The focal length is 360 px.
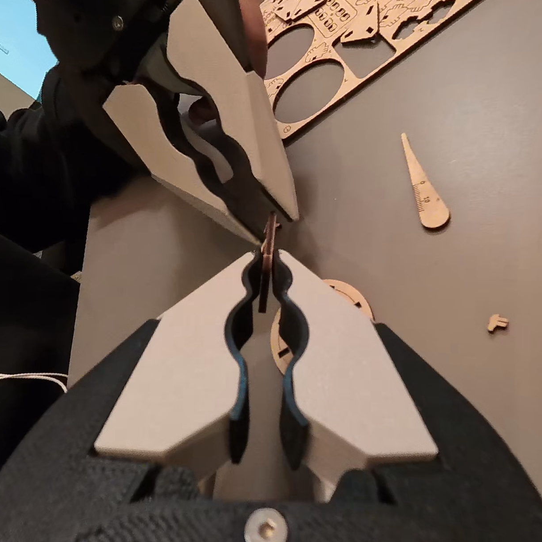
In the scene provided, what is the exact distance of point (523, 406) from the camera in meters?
0.118

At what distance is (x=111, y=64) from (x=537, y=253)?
199mm

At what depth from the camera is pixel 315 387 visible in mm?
75

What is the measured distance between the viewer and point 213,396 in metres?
0.073

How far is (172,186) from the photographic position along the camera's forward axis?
178 mm

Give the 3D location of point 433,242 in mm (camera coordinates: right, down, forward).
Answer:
(72, -12, 159)

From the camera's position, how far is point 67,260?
0.394m

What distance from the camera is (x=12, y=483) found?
0.057 meters

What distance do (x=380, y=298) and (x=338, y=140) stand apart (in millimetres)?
105

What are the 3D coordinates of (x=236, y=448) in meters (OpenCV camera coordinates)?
(-0.007, 0.038, 0.074)

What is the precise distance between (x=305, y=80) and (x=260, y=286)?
0.189 m

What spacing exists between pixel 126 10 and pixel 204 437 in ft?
0.584

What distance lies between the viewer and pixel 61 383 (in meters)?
0.273

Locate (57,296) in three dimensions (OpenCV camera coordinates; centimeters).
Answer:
(-19.2, 2.4, 32.1)

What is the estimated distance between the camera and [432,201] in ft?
0.537

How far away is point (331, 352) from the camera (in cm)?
8.4
